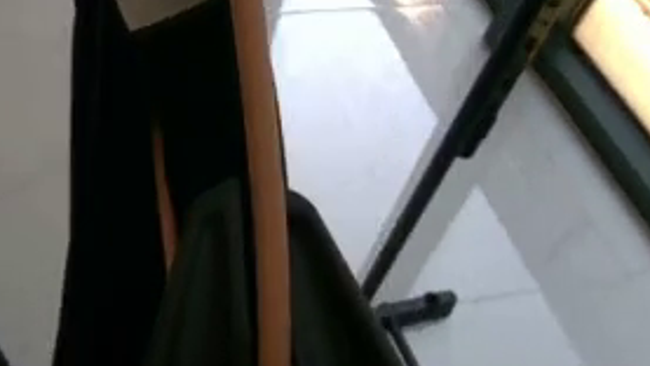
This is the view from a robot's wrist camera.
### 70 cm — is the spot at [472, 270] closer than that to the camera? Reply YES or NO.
NO

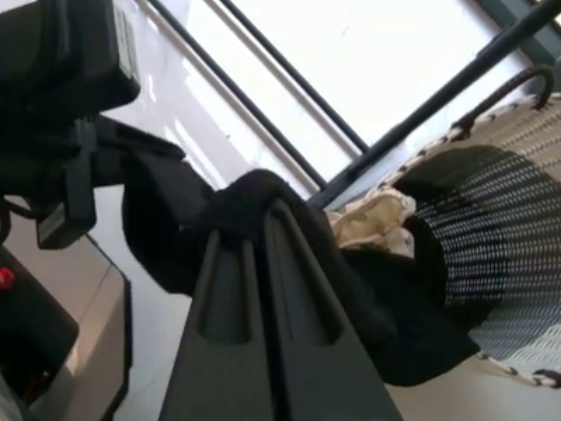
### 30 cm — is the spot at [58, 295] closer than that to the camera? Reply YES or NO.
NO

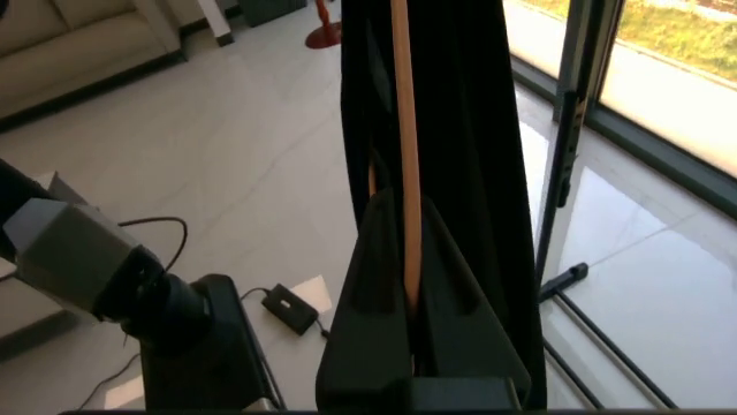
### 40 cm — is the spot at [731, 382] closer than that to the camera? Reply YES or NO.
NO

